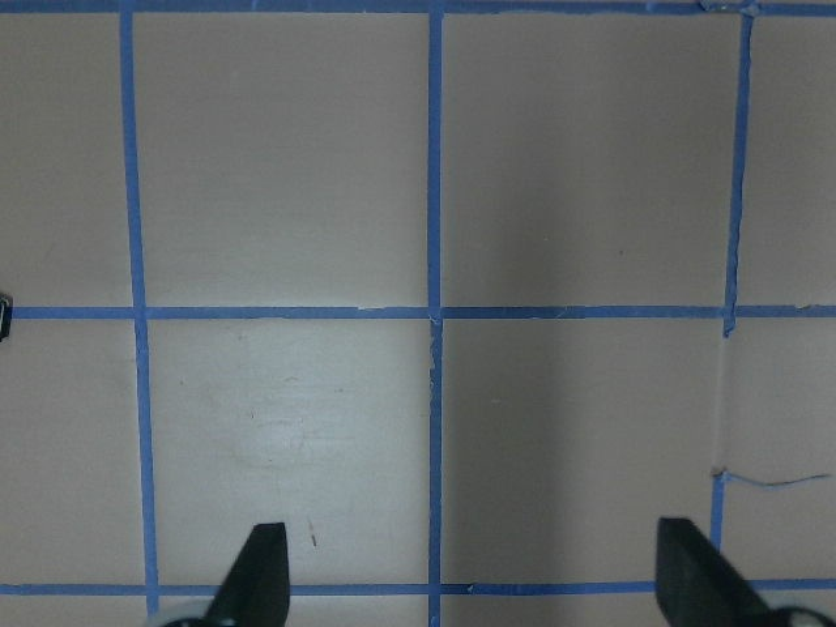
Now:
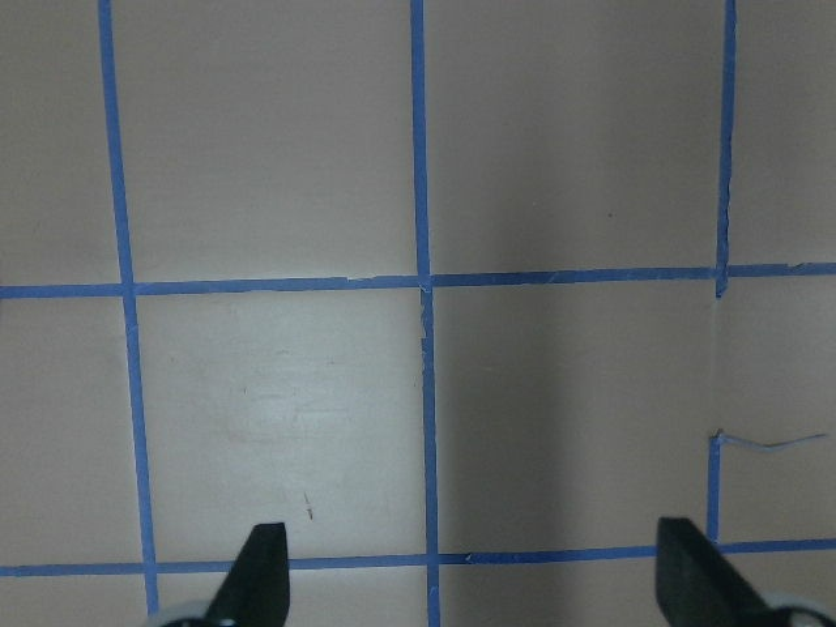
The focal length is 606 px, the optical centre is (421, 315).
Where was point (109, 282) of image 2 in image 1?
[120, 305]
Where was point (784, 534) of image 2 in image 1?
[785, 573]
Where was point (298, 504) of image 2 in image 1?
[302, 530]
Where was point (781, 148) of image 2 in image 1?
[792, 191]
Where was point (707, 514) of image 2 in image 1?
hidden
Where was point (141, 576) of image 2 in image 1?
[143, 598]
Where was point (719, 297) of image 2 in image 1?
[726, 336]
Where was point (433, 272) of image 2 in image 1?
[443, 304]
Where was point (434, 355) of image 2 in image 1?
[442, 386]
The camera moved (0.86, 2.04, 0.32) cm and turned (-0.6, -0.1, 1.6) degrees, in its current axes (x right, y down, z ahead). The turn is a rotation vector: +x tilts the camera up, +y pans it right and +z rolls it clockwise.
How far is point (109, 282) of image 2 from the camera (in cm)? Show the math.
Same point in image 1: (120, 305)
Lens distortion: small
Corrected for the turn = (120, 305) rotated by (0.6, 0.1, -1.6) degrees = (121, 307)
Parallax in y = 307 - 282 = 25 px
Pixels from centre = 307 - 315 = -8 px
Depth = (focal length · move down - pixels from centre · move ahead) / parallax = (606 · 2.04 - (-8) · 0.32) / 25 = (1236.24 - (-2.56)) / 25 = 1238.8 / 25 = 49.6 cm
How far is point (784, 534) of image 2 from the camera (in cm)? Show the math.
Same point in image 1: (785, 573)
Lens distortion: small
Corrected for the turn = (785, 573) rotated by (0.6, 0.1, -1.6) degrees = (792, 556)
Parallax in y = 556 - 534 = 22 px
Pixels from centre = 556 - 315 = 241 px
Depth = (focal length · move down - pixels from centre · move ahead) / parallax = (606 · 2.04 - 241 · 0.32) / 22 = (1236.24 - 77.12) / 22 = 1159.12 / 22 = 52.7 cm
